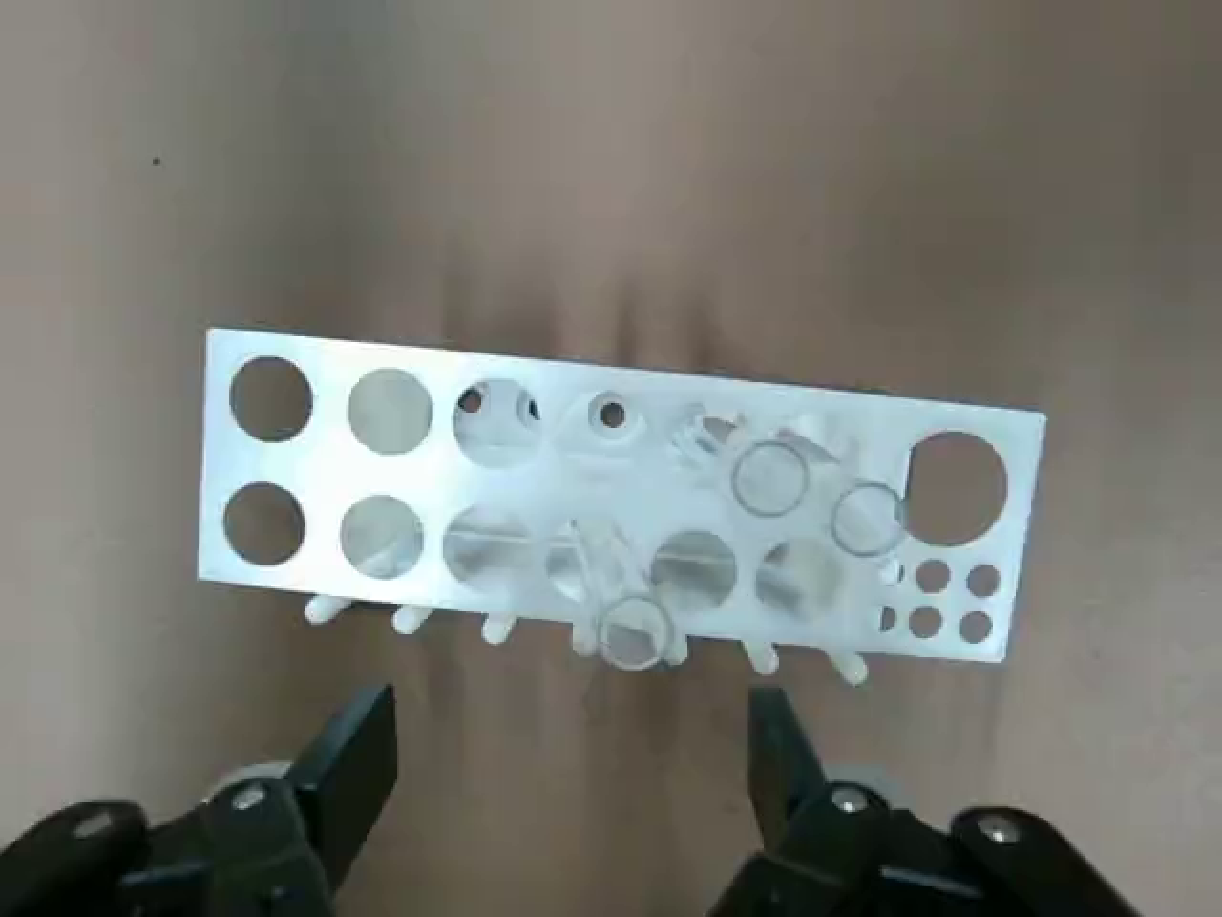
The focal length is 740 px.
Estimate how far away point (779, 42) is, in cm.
27.2
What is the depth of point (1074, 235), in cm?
27.7
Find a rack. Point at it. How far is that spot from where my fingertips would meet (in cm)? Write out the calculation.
Where the fingertips would meet: pixel (575, 709), depth: about 15.6 cm
Rack: pixel (287, 469), depth: about 19.6 cm
Ahead = object depth - fingertip depth = 19.6 - 15.6 = 4.0 cm
Right of the fingertips: about -7.9 cm
Down from the fingertips: about -5.1 cm
Distance = sqrt(ahead^2 + right^2 + down^2) = sqrt(4.0^2 + (-7.9)^2 + (-5.1)^2) = 10.2 cm
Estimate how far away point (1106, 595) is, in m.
0.29
